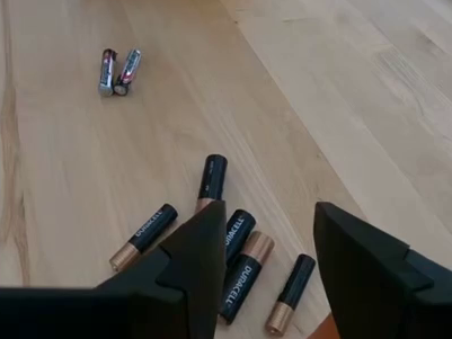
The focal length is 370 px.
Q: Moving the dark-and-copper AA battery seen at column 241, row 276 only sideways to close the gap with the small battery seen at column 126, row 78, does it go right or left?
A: Left.
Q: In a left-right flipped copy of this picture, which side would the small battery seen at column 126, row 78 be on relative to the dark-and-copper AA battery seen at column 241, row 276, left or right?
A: Right.
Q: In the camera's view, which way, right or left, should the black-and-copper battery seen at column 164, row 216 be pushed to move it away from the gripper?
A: Left.
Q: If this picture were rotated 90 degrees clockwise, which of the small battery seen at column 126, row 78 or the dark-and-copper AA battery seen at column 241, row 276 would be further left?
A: The dark-and-copper AA battery.
